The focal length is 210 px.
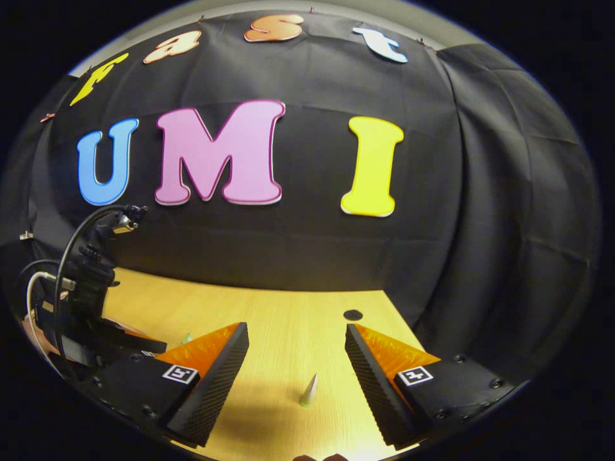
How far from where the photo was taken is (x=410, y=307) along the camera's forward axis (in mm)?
663

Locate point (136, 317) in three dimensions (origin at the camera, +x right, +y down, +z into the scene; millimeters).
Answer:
(-470, 271, 368)

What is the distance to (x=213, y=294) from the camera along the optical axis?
553mm

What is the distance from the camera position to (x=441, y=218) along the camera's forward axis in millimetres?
563

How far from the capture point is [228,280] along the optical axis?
587 mm

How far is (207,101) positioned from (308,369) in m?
0.740

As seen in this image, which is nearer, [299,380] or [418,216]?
[299,380]

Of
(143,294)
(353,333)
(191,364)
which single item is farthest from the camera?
(143,294)

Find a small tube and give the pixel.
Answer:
(308, 390)

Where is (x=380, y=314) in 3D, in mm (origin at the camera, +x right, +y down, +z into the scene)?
(197, 250, 477)

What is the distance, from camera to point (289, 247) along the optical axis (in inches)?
21.19

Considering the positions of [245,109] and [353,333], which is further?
[245,109]

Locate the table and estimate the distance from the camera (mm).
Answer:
[281,314], 484 mm

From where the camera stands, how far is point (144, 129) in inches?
15.03

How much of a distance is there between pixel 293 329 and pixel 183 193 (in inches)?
18.66

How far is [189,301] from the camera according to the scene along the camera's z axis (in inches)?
19.56

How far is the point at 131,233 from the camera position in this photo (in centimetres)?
48.1

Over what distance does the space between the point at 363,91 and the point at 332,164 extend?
0.919 feet

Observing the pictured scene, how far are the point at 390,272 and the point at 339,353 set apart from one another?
347 mm
